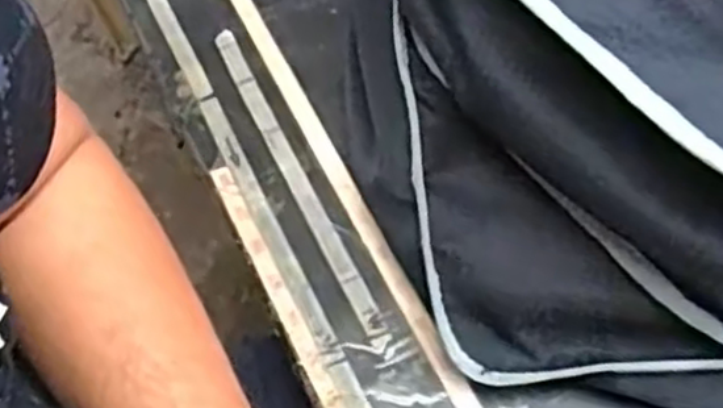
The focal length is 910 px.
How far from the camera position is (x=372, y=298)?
20.32 inches

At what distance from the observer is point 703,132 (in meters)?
0.346

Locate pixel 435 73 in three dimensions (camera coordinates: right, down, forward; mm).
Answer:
(41, -72, 495)

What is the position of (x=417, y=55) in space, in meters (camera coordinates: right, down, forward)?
(0.031, -0.081, 0.496)

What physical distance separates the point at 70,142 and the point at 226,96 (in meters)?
0.184

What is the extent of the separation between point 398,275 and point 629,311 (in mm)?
132

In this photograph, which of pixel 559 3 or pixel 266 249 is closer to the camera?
pixel 559 3

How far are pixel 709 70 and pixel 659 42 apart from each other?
0.023 metres

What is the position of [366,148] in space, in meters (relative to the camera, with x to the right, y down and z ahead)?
(0.003, -0.033, 0.532)

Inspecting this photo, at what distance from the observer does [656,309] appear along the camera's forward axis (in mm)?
448

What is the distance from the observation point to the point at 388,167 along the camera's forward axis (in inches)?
19.40

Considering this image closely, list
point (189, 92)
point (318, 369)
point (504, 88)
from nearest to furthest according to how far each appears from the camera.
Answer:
1. point (504, 88)
2. point (318, 369)
3. point (189, 92)

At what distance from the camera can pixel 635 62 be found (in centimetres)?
36.3

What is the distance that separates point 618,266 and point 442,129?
0.382ft

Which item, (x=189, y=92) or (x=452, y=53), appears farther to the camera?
(x=189, y=92)

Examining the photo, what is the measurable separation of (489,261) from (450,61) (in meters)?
0.104

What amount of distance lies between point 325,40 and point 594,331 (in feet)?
0.864

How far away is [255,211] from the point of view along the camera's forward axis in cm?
54.6

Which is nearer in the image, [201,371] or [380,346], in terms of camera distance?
[201,371]

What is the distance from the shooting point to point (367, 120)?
1.746 feet

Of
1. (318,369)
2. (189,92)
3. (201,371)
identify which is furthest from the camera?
(189,92)

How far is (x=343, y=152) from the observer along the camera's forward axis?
55.6cm

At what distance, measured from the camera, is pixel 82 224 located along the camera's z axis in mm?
401
